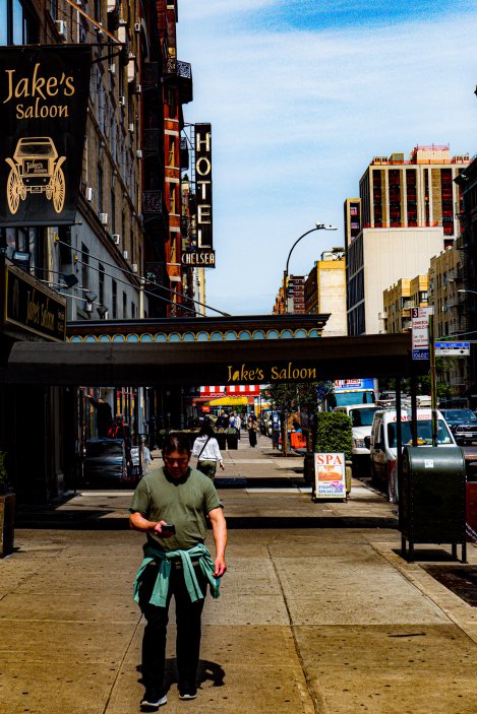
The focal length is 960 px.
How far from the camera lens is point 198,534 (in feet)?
21.8

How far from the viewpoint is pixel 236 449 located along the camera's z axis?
51.8 meters

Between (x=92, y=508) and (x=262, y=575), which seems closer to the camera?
(x=262, y=575)

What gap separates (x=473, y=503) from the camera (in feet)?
47.1

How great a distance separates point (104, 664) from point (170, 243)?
67.4 metres

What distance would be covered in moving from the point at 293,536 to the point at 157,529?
29.4 ft

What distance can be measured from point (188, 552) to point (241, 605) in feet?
11.4

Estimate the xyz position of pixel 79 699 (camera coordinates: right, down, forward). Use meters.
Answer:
(-1.09, 2.36, 6.60)

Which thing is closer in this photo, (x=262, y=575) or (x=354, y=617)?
(x=354, y=617)

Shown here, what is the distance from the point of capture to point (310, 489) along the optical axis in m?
25.0

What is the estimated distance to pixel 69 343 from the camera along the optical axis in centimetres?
1581

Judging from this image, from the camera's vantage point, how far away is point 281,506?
20.3m

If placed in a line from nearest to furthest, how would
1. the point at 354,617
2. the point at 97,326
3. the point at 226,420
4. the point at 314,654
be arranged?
the point at 314,654 → the point at 354,617 → the point at 97,326 → the point at 226,420

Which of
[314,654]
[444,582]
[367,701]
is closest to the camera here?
[367,701]

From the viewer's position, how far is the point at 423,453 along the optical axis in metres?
12.3

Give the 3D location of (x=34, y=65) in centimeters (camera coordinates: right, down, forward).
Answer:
(-311, -445, 1462)

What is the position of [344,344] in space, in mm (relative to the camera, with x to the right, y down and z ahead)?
(1736, -200, 15758)

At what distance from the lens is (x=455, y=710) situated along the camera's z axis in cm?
636

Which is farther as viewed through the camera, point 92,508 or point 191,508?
point 92,508

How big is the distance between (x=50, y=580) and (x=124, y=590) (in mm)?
1108

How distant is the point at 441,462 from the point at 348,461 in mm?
9736

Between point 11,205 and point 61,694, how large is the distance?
958cm

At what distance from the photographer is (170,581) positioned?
6512mm
